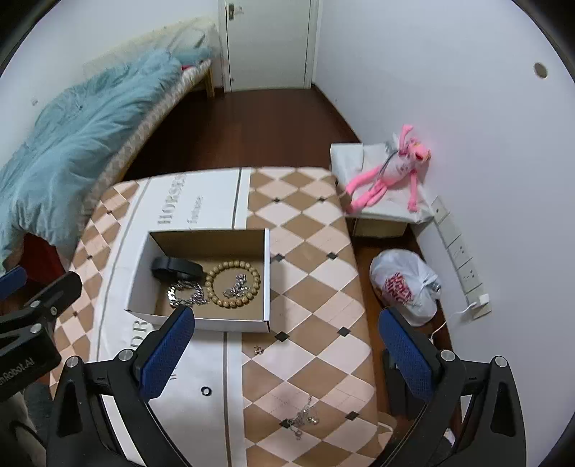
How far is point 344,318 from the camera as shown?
0.291 m

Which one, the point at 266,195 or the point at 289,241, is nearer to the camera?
the point at 289,241

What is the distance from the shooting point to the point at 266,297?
9.18 inches

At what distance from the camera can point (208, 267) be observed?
0.327m

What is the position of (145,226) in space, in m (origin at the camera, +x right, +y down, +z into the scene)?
(-0.272, -0.034, 0.366)

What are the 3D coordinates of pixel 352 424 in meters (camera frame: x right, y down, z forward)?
(0.086, 0.233, 0.208)

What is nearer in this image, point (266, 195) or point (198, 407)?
point (198, 407)

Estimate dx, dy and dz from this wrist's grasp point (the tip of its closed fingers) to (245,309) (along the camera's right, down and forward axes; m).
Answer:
(-0.056, 0.053, 0.164)

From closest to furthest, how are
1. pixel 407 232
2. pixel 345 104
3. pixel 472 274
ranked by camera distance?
pixel 472 274
pixel 407 232
pixel 345 104

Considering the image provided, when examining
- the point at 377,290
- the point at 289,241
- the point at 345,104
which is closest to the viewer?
the point at 289,241

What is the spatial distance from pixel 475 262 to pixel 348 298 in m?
0.530

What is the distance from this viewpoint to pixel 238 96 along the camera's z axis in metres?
1.832

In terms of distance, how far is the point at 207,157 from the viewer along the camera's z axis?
121.8 centimetres

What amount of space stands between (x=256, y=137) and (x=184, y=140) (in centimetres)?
52.3

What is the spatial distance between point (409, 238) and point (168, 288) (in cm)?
91.9

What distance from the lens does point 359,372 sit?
24.8cm

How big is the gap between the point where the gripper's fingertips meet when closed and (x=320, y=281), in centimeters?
20.0

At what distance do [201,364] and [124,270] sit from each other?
21.7cm

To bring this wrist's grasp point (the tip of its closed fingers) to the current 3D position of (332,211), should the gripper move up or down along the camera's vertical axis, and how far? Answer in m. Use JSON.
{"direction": "up", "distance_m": 0.097}

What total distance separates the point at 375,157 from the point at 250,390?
0.979m

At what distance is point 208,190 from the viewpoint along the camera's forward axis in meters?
0.419

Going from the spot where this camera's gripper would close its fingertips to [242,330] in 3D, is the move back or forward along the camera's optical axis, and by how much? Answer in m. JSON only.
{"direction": "forward", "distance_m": 0.137}

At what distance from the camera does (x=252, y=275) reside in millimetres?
321

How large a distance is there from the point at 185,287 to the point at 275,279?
137 millimetres

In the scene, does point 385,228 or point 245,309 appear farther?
point 385,228

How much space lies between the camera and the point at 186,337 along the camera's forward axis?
9.3 cm

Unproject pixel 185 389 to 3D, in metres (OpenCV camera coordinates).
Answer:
(-0.133, 0.192, 0.226)
